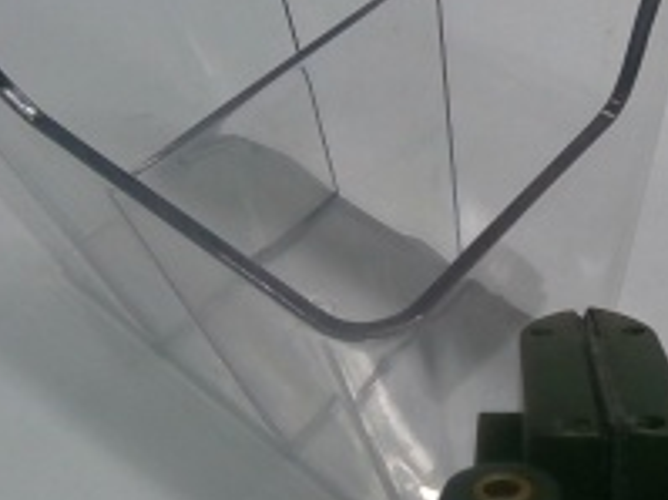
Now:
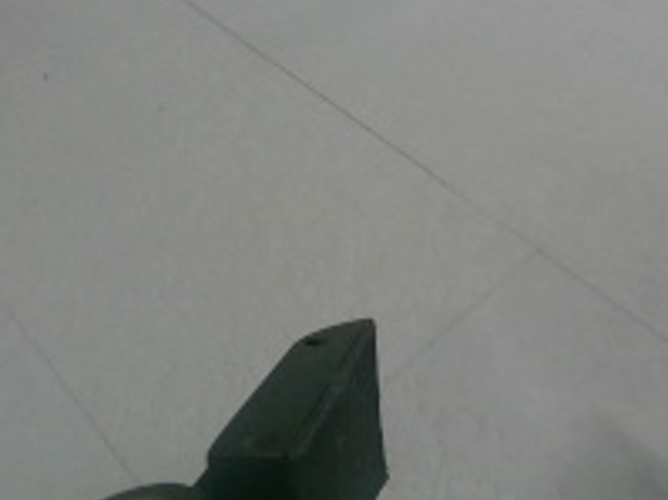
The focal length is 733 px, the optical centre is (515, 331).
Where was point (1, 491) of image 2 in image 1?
out of view
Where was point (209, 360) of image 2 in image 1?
out of view
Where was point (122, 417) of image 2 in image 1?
out of view
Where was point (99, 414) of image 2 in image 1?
out of view
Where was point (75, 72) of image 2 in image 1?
out of view
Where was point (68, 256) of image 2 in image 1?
out of view
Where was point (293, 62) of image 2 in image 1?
out of view
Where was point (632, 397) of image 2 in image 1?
out of view
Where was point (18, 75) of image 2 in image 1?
out of view
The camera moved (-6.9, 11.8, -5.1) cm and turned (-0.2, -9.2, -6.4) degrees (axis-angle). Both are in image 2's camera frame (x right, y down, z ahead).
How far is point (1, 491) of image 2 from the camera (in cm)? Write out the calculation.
Same point in image 1: out of view, so can't triangulate
Estimated depth: about 14.3 cm
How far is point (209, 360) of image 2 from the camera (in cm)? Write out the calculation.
Same point in image 1: out of view, so can't triangulate
Estimated depth: about 15.6 cm
